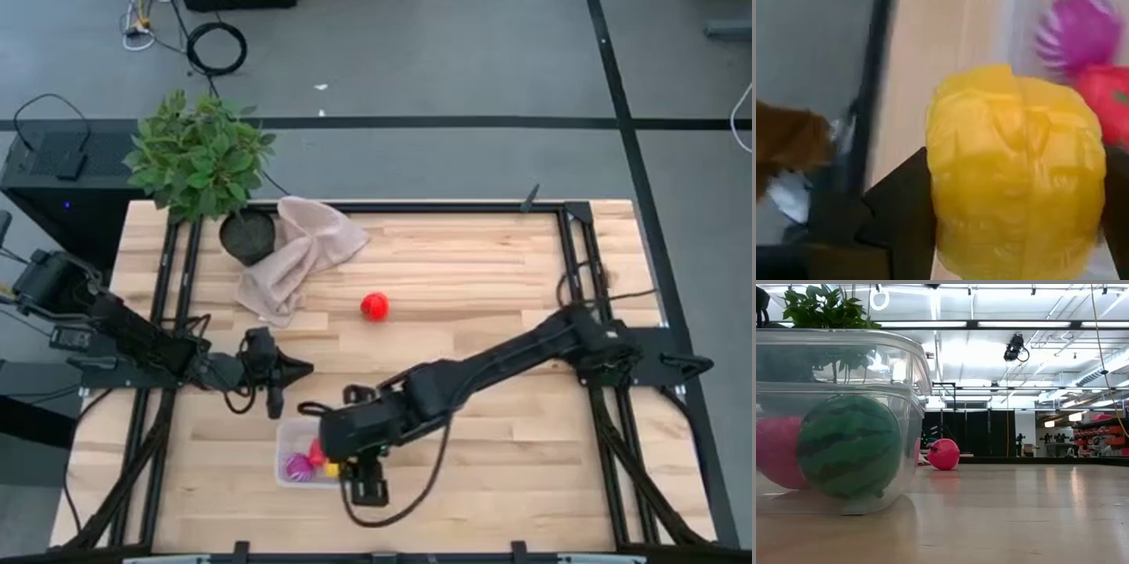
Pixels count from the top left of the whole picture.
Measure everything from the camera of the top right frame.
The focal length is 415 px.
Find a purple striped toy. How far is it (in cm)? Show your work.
Position in the image: (1076, 33)
Opposite edges: (1036, 51), (1119, 15)
Size in pixels = √((1119 − 1036)² + (51 − 15)²) = 90 px
Actual size ≈ 5.3 cm
Depth = focal length × actual size / size in pixels = 415 × 5.3 / 90 = 24.4 cm
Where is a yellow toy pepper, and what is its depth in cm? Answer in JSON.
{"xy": [1017, 178], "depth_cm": 8.2}
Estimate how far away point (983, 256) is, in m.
0.090
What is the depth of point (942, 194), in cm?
8.6
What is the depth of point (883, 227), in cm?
6.4
